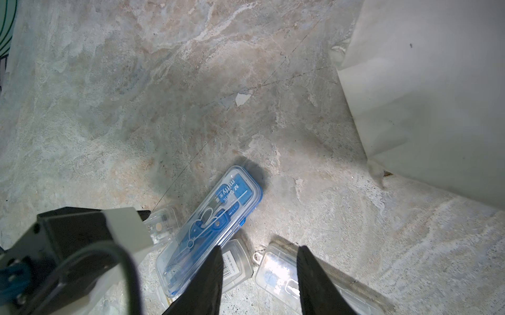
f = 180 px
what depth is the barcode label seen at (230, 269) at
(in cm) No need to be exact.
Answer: Roughly 21 cm.
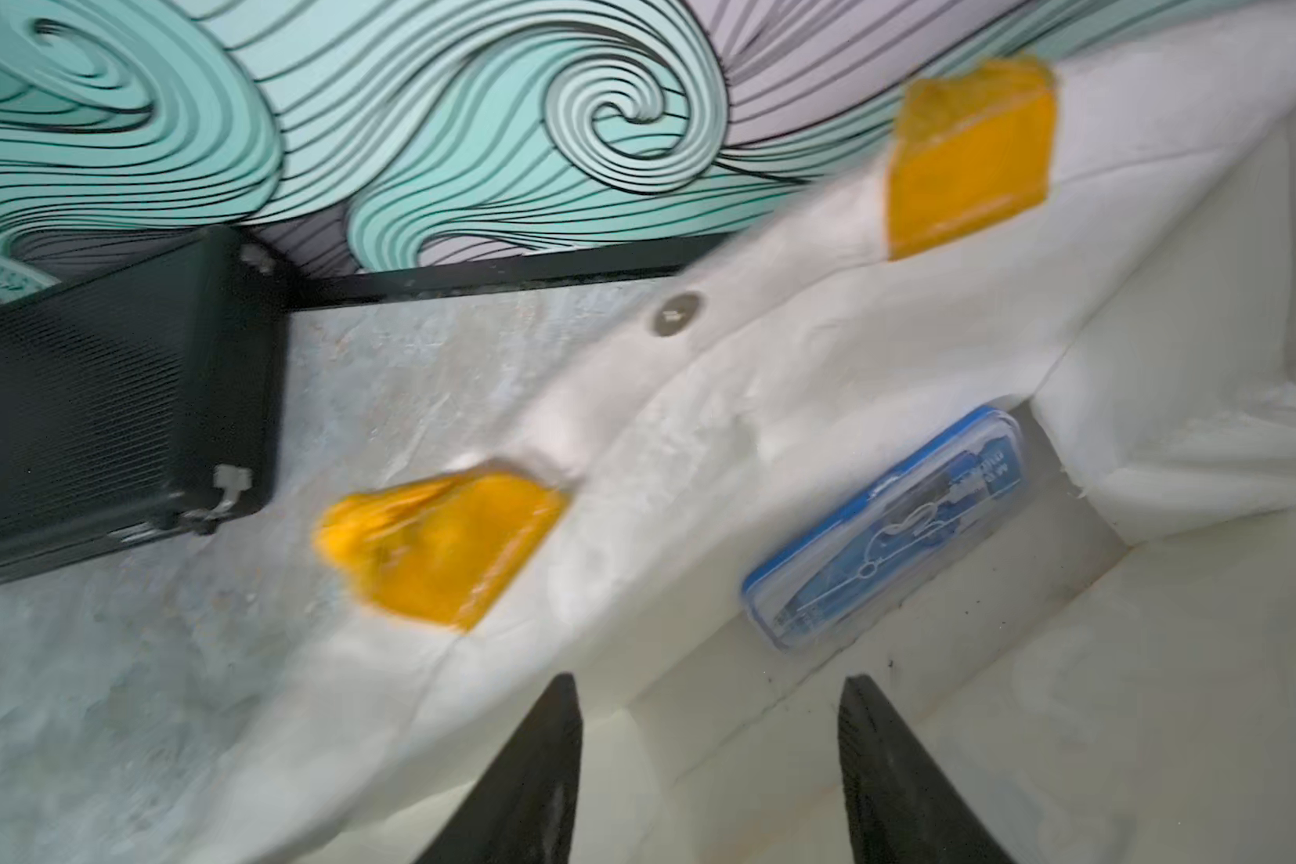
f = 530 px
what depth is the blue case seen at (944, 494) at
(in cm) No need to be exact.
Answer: Roughly 25 cm.
